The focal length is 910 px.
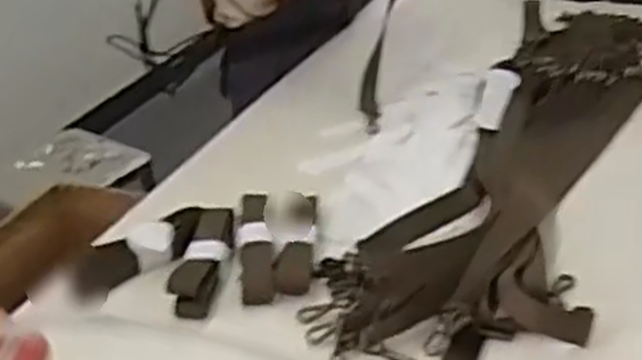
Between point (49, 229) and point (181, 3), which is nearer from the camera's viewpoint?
point (49, 229)

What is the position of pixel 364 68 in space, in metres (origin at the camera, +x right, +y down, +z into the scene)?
(0.072, -0.182, 1.498)

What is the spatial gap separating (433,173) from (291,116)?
11.60 inches

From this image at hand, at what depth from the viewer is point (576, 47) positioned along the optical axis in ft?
4.92

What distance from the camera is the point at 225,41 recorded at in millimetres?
1793

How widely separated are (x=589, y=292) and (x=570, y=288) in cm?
2.1

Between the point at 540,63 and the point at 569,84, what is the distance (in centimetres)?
6.0

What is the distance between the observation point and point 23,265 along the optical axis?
1.50 meters

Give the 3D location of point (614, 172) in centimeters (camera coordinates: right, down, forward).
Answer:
(39.2, -1.0, 122.3)

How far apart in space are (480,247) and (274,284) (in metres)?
0.23

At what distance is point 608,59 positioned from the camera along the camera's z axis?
1.49 meters

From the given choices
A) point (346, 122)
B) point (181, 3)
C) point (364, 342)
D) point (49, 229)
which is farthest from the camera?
point (181, 3)

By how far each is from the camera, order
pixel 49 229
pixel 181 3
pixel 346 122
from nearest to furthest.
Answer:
pixel 346 122
pixel 49 229
pixel 181 3

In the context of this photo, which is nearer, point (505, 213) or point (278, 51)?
point (505, 213)

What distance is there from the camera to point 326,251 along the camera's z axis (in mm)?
1074

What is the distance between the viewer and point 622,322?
0.93 metres

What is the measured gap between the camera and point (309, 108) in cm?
144.1

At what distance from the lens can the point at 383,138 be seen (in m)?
1.34

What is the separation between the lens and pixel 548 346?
0.92 metres

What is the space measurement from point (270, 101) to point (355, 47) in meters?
0.21

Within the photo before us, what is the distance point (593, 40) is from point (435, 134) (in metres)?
0.38

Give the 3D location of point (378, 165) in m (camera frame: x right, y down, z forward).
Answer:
(0.080, -0.020, 1.277)

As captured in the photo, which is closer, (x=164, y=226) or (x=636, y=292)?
(x=636, y=292)
